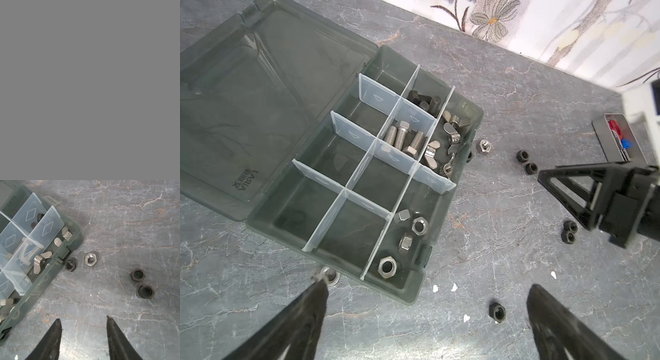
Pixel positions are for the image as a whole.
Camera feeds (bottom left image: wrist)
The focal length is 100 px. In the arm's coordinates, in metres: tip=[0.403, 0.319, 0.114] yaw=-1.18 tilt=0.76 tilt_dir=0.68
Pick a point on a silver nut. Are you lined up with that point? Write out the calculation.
Silver nut: pixel (91, 260)
Going straight down, the gripper lands at: (96, 309)
Error right in the image ≈ -0.007 m
Error up in the image ≈ 0.091 m
Image right, in the arm's axes = (cos(yaw), sin(yaw)) = (cos(-1.18), sin(-1.18)) = (0.381, -0.925)
Image up, in the arm's axes = (-sin(yaw), cos(yaw)) = (0.925, 0.381)
Move = error right · image right + error up · image up = -0.007 · (0.381, -0.925) + 0.091 · (0.925, 0.381) = (0.082, 0.041) m
Target = tip + move = (0.403, 0.319) + (0.082, 0.041) = (0.485, 0.360) m
Distance to move = √(0.082² + 0.041²) = 0.092 m
Lined up (within 0.02 m)? 0.092 ≥ 0.02, so no
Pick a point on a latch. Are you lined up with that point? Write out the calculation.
Latch: pixel (64, 252)
Going straight down, the gripper lands at: (96, 309)
Error right in the image ≈ -0.049 m
Error up in the image ≈ 0.095 m
Image right, in the arm's axes = (cos(yaw), sin(yaw)) = (cos(-1.18), sin(-1.18)) = (0.381, -0.925)
Image up, in the arm's axes = (-sin(yaw), cos(yaw)) = (0.925, 0.381)
Move = error right · image right + error up · image up = -0.049 · (0.381, -0.925) + 0.095 · (0.925, 0.381) = (0.069, 0.082) m
Target = tip + move = (0.403, 0.319) + (0.069, 0.082) = (0.472, 0.401) m
Distance to move = √(0.069² + 0.082²) = 0.107 m
Lined up (within 0.02 m)? 0.107 ≥ 0.02, so no
